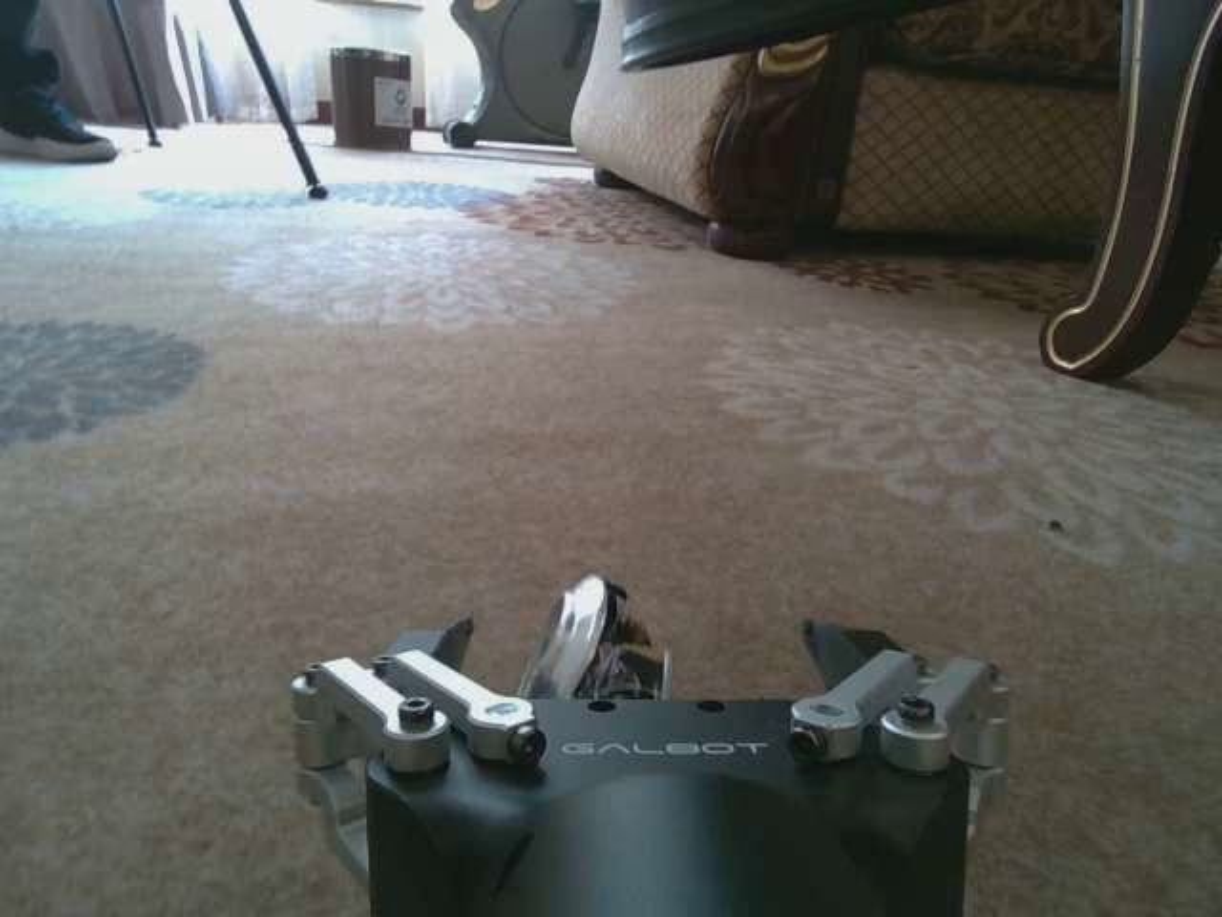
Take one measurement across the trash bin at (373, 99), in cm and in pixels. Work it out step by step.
Actual size ≈ 21.7 cm
Edge pixels: (333, 99), (411, 99)
Size in the image = 411 − 333 = 78 px
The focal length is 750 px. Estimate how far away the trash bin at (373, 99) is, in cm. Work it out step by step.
Distance = focal length × actual size / size in the image = 750 × 21.7 / 78 = 208.7 cm
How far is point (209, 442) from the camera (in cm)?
42.3
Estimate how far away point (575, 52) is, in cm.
246.5
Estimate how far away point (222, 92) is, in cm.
284.7
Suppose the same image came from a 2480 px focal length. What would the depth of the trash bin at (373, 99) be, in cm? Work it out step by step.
Distance = focal length × actual size / size in the image = 2480 × 21.7 / 78 = 689.9 cm
